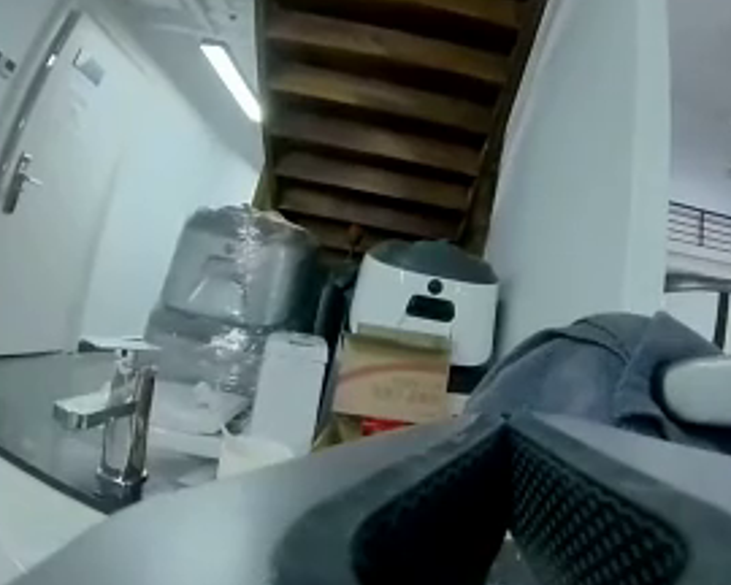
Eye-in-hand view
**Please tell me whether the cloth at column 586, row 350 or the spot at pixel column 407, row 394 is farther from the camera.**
the spot at pixel column 407, row 394

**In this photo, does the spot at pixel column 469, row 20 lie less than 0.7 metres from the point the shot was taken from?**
no

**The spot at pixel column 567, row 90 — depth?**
about 1.25 metres

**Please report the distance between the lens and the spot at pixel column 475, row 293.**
about 1.42 metres

